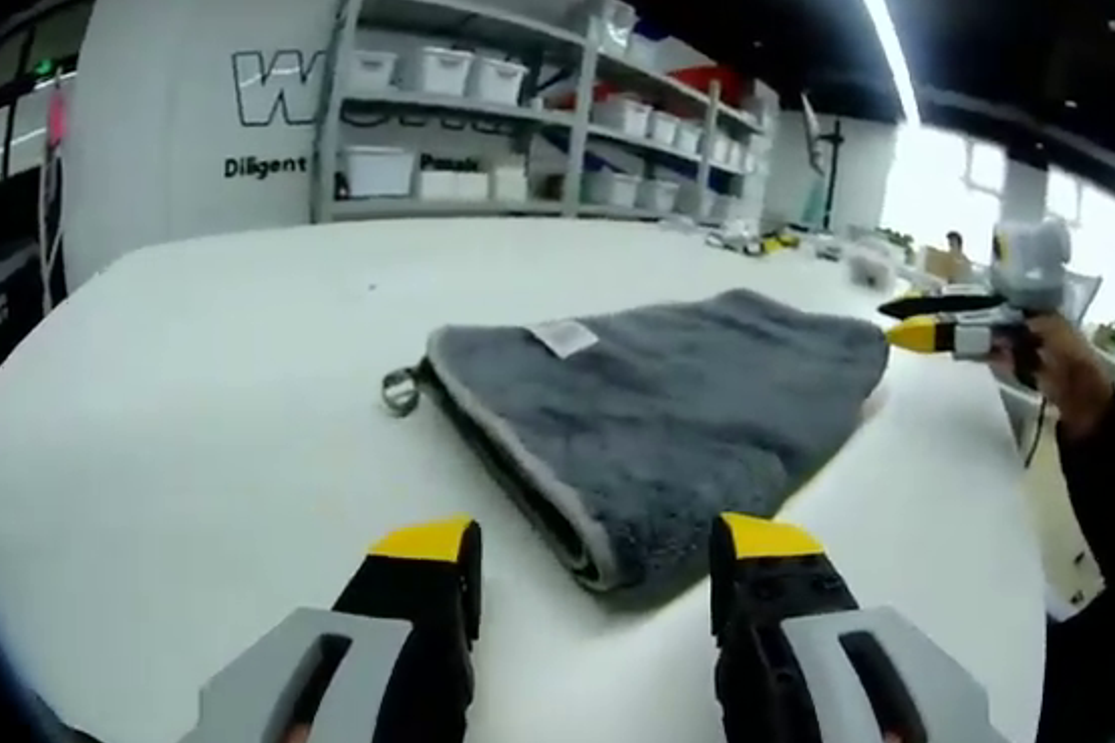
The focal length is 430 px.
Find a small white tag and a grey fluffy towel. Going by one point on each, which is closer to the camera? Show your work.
Small white tag: pixel (566, 339), depth: about 25.6 cm
Grey fluffy towel: pixel (699, 413), depth: about 20.3 cm
Compare the depths: 20.3 < 25.6
Closer: grey fluffy towel
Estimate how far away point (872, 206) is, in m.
4.57
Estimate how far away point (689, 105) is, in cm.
352.2
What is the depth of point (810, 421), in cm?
20.2
